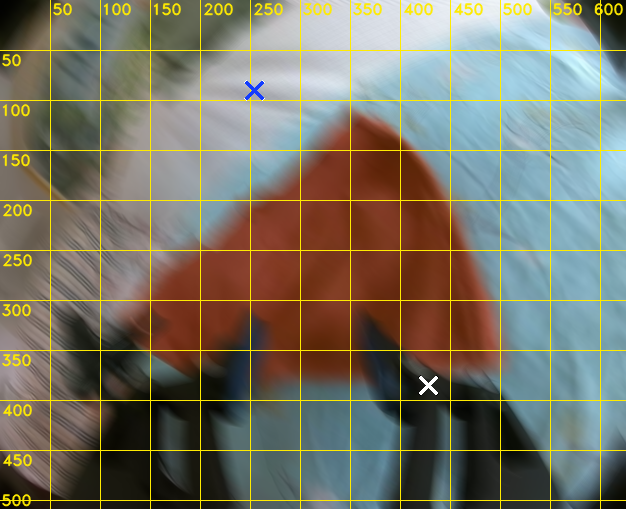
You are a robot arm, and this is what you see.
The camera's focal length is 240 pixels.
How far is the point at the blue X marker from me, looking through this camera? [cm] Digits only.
39.7
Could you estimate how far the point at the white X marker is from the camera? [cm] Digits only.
6.3
